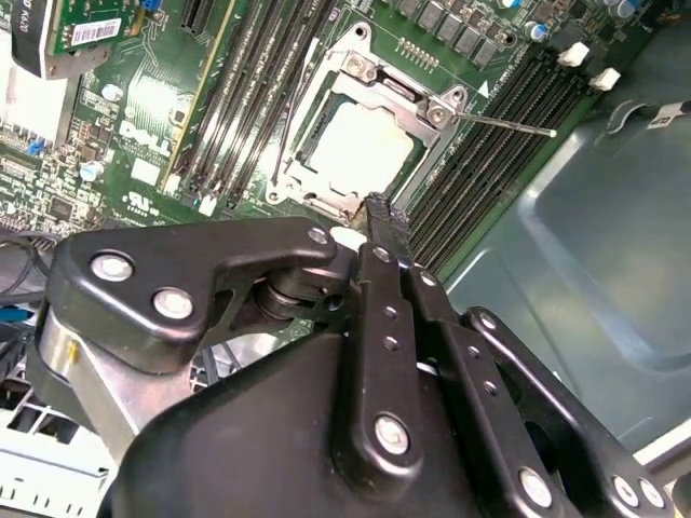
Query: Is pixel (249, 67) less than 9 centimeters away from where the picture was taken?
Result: no
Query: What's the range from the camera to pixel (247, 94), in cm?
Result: 20.5 centimeters
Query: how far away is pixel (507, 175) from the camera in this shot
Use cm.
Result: 23.1 centimeters
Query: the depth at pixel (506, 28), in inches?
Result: 7.7 inches
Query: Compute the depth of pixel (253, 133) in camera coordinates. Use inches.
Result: 8.5 inches
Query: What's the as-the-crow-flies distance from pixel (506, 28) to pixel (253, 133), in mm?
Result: 130 millimeters
